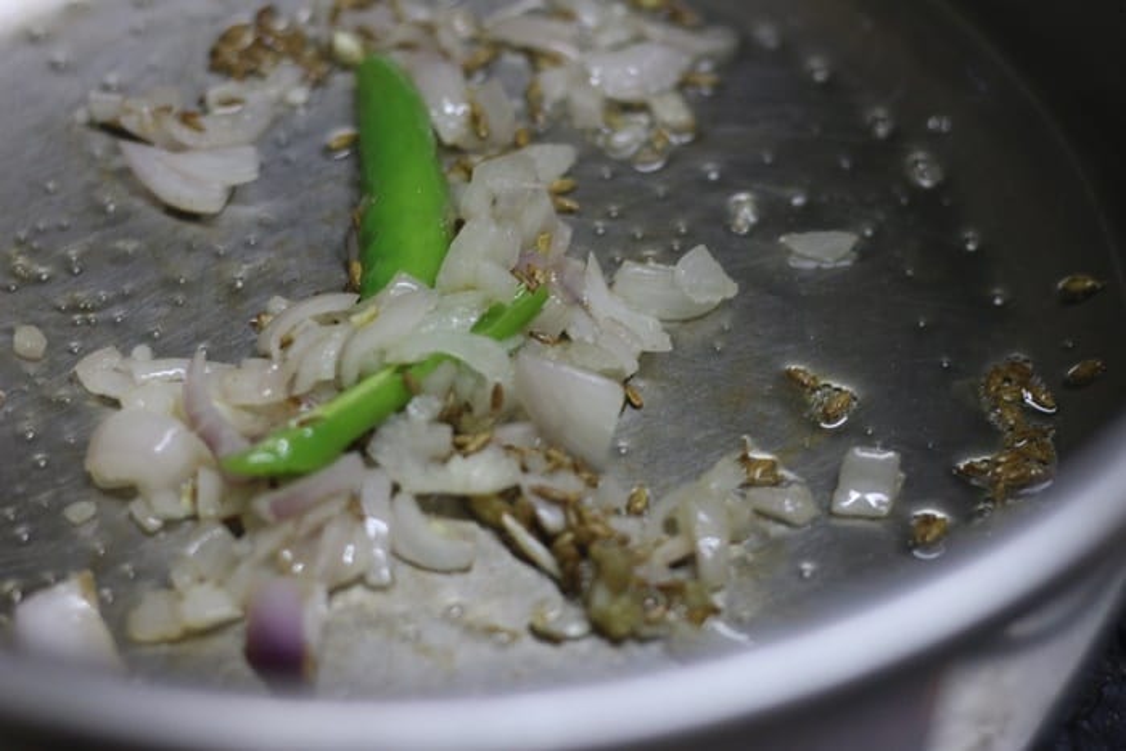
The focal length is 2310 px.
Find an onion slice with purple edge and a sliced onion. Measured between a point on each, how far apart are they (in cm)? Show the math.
Onion slice with purple edge: pixel (312, 489), depth: about 33.2 cm
Sliced onion: pixel (459, 349), depth: about 34.3 cm
Difference in the image plane: about 2.9 cm
Depth difference = 34.3 - 33.2 = 1.1 cm
Straight-line distance = sqrt(difference in the image plane^2 + depth difference^2) = sqrt(2.9^2 + 1.1^2) = 3.1 cm
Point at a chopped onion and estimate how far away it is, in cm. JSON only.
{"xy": [190, 174], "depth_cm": 39.0}
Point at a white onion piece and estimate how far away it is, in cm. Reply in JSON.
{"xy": [464, 475], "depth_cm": 33.7}
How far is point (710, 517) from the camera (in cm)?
33.6
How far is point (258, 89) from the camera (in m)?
0.41
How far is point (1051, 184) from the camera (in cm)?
40.4
